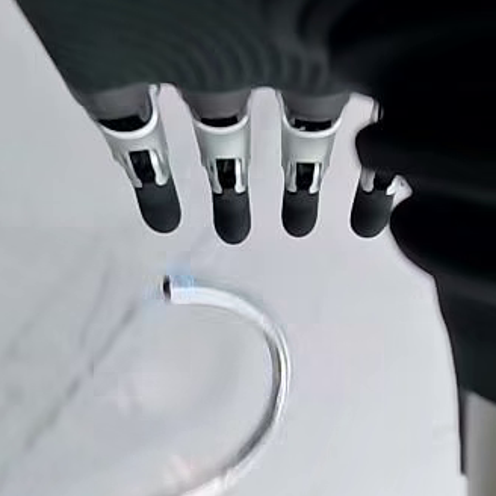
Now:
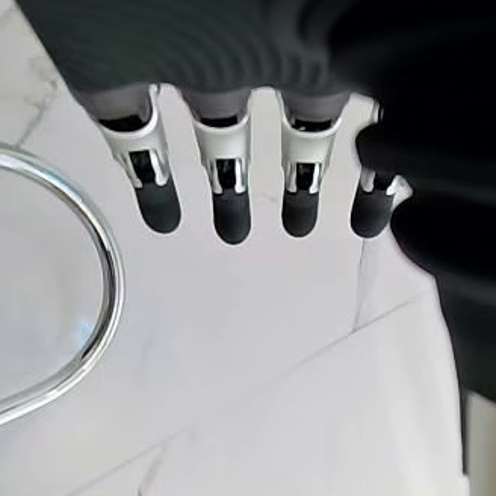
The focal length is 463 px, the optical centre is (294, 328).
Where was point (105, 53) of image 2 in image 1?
on the gripper
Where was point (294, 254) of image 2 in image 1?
[429, 332]
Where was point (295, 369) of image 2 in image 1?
[416, 445]
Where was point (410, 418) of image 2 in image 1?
out of view
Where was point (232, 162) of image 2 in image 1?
on the gripper
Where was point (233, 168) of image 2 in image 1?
on the gripper
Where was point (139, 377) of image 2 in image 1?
[277, 450]
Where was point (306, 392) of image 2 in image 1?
[423, 467]
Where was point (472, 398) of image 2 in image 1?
on the gripper
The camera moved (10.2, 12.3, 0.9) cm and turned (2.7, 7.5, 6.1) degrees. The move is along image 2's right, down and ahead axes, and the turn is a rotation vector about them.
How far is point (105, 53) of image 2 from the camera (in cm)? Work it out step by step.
Same point in image 1: it moves with the camera, so can't triangulate
Depth ≈ 8.0 cm
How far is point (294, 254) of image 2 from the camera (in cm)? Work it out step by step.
Same point in image 1: (429, 332)
Lens distortion: small
Without the rotation = (429, 332) rotated by (-2.7, -7.5, -6.1) degrees = (366, 343)
Parallax in y = 343 − 254 = 89 px
Pixels from centre = 343 − 328 = 15 px
Depth = (focal length × move down − pixels from centre × move ahead) ÷ parallax = (463 × 12.3 − 15 × 0.9) ÷ 89 = (5694.9 − 13.5) ÷ 89 = 5681.4 ÷ 89 = 63.8 cm
